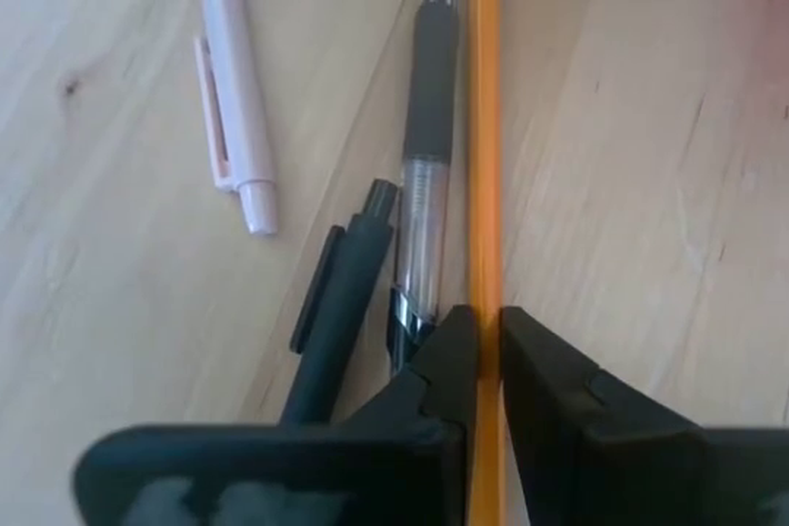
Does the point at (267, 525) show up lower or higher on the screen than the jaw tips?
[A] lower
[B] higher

[A] lower

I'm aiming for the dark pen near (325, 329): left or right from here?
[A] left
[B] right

[A] left

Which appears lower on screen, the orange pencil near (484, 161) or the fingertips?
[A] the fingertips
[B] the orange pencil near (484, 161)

[A] the fingertips

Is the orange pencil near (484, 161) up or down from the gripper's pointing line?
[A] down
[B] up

[B] up

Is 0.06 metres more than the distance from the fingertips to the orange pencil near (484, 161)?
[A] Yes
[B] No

[A] Yes

